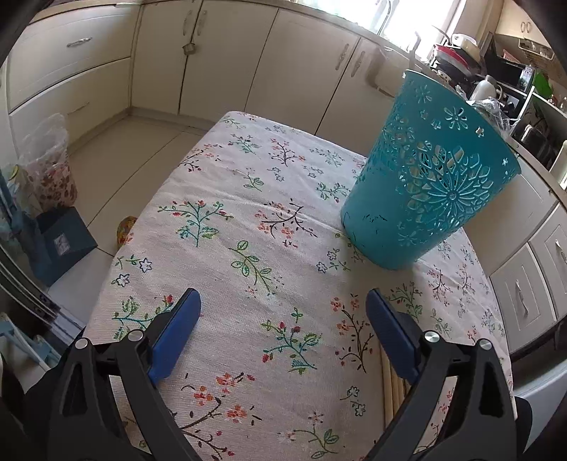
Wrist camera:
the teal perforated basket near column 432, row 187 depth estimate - 13 centimeters.
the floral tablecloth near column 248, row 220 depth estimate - 17 centimeters.
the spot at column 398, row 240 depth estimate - 17 centimeters.
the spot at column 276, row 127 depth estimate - 31 centimeters.
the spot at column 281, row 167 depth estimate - 24 centimeters.
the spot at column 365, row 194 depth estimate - 18 centimeters.
